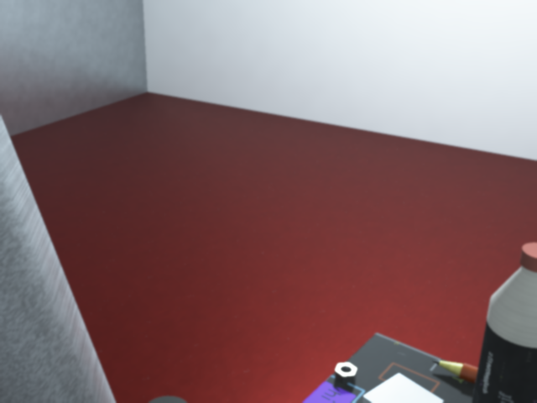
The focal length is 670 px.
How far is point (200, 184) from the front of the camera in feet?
9.521

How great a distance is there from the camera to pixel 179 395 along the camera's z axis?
5.369ft

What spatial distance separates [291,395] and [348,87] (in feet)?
7.607

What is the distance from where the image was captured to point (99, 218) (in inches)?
100.70

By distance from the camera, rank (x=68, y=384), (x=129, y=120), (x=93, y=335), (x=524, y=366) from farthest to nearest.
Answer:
(x=129, y=120)
(x=93, y=335)
(x=524, y=366)
(x=68, y=384)

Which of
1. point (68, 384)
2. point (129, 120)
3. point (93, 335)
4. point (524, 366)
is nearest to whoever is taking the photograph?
point (68, 384)

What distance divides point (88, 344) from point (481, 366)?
474 millimetres

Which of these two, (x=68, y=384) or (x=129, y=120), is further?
(x=129, y=120)

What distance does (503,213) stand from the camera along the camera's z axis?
2.687 m

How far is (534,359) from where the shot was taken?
0.553 metres

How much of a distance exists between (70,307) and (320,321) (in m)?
1.793

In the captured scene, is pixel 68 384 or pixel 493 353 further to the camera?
pixel 493 353

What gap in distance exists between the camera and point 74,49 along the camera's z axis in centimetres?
370.9

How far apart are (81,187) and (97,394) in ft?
9.001

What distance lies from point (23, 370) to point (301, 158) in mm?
3087

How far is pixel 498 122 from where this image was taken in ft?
10.888

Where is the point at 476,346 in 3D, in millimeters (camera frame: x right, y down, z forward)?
(576, 402, 1853)

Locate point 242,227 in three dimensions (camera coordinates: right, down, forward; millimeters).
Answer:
(-97, 97, 2518)

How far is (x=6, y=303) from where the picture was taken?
6.48 inches

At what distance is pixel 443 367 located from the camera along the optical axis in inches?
26.97

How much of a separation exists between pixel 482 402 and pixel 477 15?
9.605 feet

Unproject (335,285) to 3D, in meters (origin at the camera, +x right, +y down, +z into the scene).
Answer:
(0.213, 0.270, 2.136)
